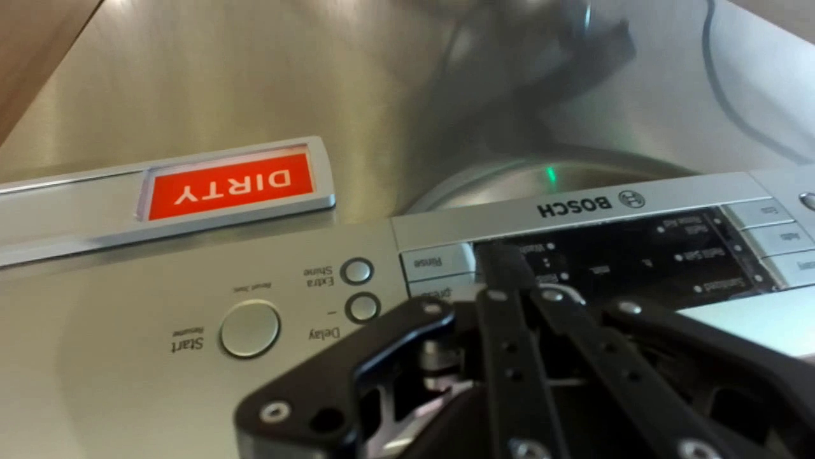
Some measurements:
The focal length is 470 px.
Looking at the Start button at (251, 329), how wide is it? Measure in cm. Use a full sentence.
A gripper closing on the Start button at (251, 329) needs an opening of about 2.2 centimetres.
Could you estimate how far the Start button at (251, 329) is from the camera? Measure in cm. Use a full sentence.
From where the picture was taken, the Start button at (251, 329) is about 17.0 centimetres away.
